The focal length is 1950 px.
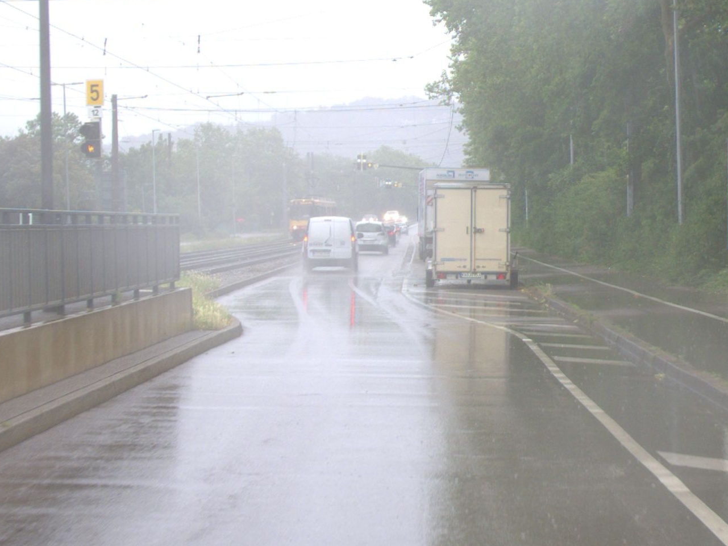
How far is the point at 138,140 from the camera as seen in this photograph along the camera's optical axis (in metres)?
29.4

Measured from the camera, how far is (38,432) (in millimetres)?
13590

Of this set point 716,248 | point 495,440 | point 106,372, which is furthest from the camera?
point 495,440

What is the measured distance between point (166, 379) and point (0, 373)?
15.3 feet

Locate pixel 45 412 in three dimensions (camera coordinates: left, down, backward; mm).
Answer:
(2343, 1017, -14419)

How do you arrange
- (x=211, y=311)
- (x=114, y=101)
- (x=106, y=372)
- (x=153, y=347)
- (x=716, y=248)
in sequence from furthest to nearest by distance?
(x=716, y=248)
(x=114, y=101)
(x=211, y=311)
(x=153, y=347)
(x=106, y=372)

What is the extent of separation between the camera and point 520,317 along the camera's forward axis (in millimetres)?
47962

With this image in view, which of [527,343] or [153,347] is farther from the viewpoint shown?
[527,343]

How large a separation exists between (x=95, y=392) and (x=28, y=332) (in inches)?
30.9

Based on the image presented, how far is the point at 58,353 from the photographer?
54.2ft

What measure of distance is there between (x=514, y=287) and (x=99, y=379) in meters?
31.2

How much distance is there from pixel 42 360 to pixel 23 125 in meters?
14.0

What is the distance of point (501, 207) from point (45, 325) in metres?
32.0

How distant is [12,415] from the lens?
14.0m

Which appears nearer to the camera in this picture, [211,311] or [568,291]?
[211,311]

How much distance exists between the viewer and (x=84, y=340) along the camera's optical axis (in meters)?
17.5

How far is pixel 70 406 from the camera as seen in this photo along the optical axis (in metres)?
14.8

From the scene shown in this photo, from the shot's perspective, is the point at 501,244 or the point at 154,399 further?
the point at 501,244

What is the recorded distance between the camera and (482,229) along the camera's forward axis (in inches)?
1888

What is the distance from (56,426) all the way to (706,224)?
32.0 metres

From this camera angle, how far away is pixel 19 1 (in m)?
29.8

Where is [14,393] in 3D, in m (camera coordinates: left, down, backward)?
(2.64, 0.91, -14.85)

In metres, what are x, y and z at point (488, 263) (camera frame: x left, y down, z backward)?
(-3.08, -0.24, -48.00)
